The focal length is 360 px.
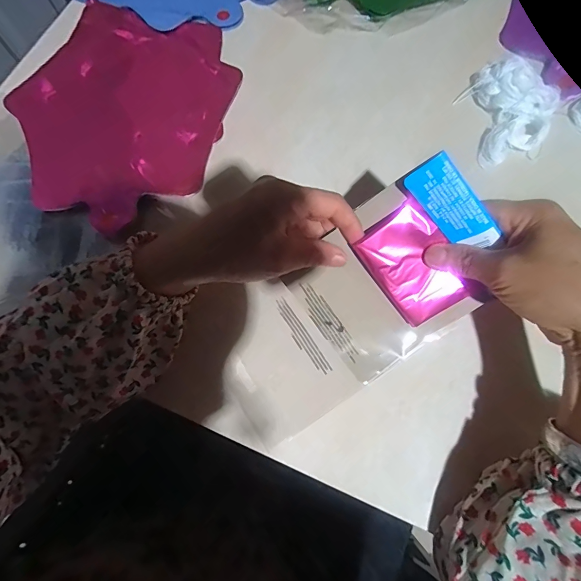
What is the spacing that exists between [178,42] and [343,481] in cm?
47.9

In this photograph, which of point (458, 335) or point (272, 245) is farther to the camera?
point (458, 335)

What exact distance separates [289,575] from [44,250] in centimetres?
42.5

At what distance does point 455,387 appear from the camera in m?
0.279

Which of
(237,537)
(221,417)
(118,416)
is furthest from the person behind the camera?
(118,416)

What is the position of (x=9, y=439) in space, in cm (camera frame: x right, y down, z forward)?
(-20.1, 10.7, 25.6)

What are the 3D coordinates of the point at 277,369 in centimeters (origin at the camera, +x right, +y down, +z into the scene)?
(-1.0, 6.6, 29.4)

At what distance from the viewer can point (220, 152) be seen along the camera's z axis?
36.3cm

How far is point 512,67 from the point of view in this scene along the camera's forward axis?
35.5cm

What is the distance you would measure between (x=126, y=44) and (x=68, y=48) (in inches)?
2.61

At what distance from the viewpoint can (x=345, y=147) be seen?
36.5cm

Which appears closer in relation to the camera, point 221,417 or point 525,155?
point 221,417

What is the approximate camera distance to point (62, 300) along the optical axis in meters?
0.232

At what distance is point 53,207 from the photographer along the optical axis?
1.129ft

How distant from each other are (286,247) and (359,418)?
0.479ft

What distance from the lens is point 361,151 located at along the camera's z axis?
366 mm

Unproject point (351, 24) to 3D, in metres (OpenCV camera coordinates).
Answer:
(0.070, -0.304, 0.404)

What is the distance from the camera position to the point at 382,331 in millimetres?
289

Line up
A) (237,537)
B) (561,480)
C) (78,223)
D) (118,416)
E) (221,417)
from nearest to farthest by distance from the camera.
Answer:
(561,480) < (221,417) < (78,223) < (237,537) < (118,416)

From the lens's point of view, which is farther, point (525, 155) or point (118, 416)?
point (118, 416)

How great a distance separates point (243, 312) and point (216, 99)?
0.234 metres

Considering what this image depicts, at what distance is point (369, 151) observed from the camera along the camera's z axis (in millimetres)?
366

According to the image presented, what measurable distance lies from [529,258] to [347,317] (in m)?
0.133
